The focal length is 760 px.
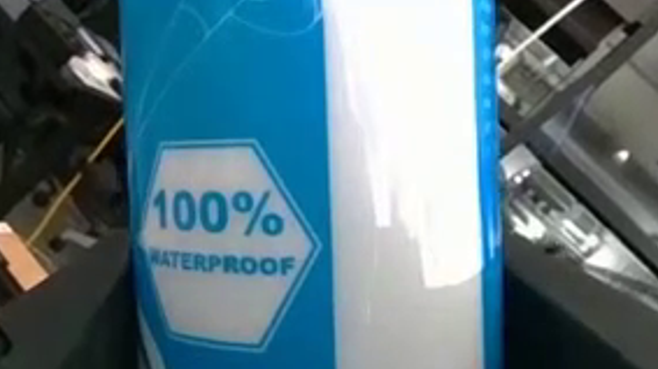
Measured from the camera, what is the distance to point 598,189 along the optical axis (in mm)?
3115

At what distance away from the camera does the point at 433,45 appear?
3.08 inches

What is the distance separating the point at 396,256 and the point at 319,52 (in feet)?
0.071

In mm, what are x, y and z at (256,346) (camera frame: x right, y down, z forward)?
(-8, 17, 78)

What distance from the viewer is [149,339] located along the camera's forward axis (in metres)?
0.086

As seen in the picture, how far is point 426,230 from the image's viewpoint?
7.8cm

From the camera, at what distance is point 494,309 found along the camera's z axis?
3.38 inches

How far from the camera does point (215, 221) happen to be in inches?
3.08

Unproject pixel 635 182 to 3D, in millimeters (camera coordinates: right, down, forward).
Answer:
(1165, -17, 3106)

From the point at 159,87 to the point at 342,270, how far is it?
28 mm

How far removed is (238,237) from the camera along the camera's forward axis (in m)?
0.077

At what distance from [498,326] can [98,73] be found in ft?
8.408

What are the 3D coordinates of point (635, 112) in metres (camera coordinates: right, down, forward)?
(1.167, -0.286, 3.092)

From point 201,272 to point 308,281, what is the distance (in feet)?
0.038

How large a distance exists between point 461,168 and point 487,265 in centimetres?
1.1

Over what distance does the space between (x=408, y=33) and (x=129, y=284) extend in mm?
43

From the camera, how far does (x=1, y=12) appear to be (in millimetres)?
2218

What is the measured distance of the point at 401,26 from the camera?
0.076m
